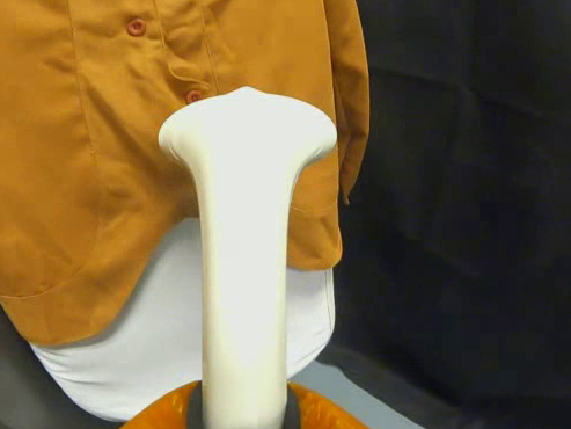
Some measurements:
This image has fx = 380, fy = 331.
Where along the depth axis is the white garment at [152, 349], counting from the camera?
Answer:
38.9 cm
